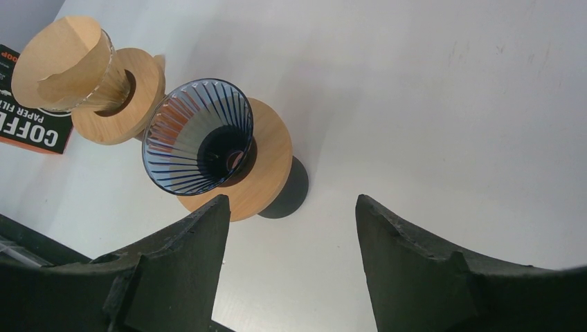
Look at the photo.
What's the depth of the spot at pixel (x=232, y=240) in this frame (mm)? Somewhere near 402 millimetres.
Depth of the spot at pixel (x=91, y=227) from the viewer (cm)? It's about 46.8 centimetres away.
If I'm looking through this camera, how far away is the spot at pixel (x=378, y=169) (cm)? That's 37.8 centimetres.
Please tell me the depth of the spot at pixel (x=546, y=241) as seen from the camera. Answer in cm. Roughly 31.1 centimetres.
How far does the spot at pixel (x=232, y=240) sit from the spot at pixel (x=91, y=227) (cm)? 24.8 centimetres or so.
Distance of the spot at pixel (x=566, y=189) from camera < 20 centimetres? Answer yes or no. No.
